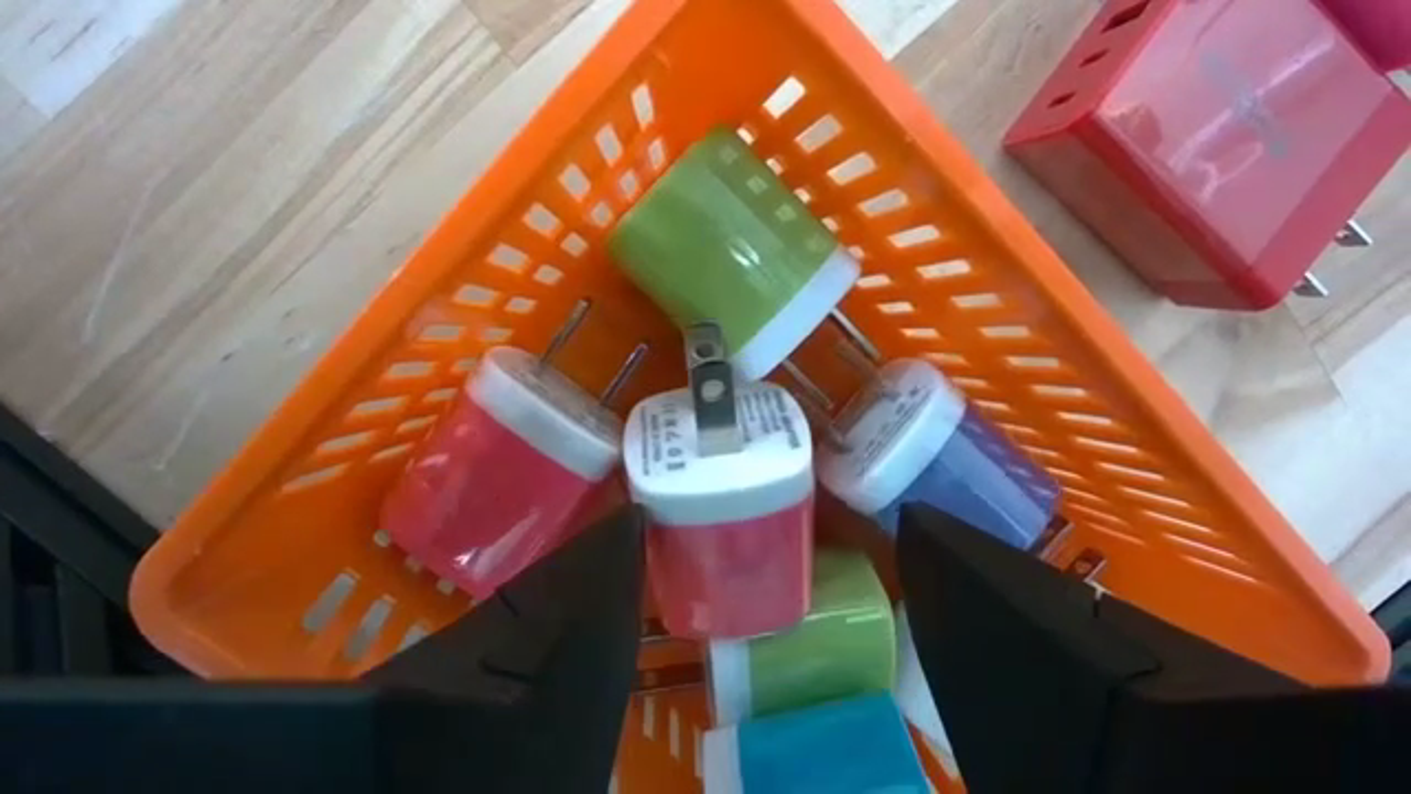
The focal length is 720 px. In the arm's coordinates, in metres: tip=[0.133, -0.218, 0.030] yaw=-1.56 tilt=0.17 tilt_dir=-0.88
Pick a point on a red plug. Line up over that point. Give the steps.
Red plug: at (717, 519)
Where the gripper would land: (777, 528)
Offset right in the image ≈ -0.012 m
Offset up in the image ≈ 0.009 m
Image right, in the arm's axes = (cos(yaw), sin(yaw)) = (cos(-1.56), sin(-1.56)) = (0.011, -1.000)
Image up, in the arm's axes = (-sin(yaw), cos(yaw)) = (1.000, 0.011)
Move = offset right · image right + offset up · image up = -0.012 · (0.011, -1.000) + 0.009 · (1.000, 0.011) = (0.009, 0.012) m
Target = tip + move = (0.133, -0.218) + (0.009, 0.012) = (0.142, -0.206) m
Length of the move = √(0.009² + 0.012²) = 0.015 m
Lined up already (within 0.02 m)? 0.015 < 0.02, so yes
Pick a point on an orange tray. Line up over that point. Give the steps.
Orange tray: at (334, 552)
Where the gripper would land: (777, 528)
Offset right in the image ≈ -0.066 m
Offset up in the image ≈ 0.000 m
Image right, in the arm's axes = (cos(yaw), sin(yaw)) = (cos(-1.56), sin(-1.56)) = (0.011, -1.000)
Image up, in the arm's axes = (-sin(yaw), cos(yaw)) = (1.000, 0.011)
Move = offset right · image right + offset up · image up = -0.066 · (0.011, -1.000) + 0.000 · (1.000, 0.011) = (-0.001, 0.066) m
Target = tip + move = (0.133, -0.218) + (-0.001, 0.066) = (0.132, -0.152) m
Length of the move = √((-0.001)² + 0.066²) = 0.066 m
Lined up already (within 0.02 m)? 0.066 ≥ 0.02, so no
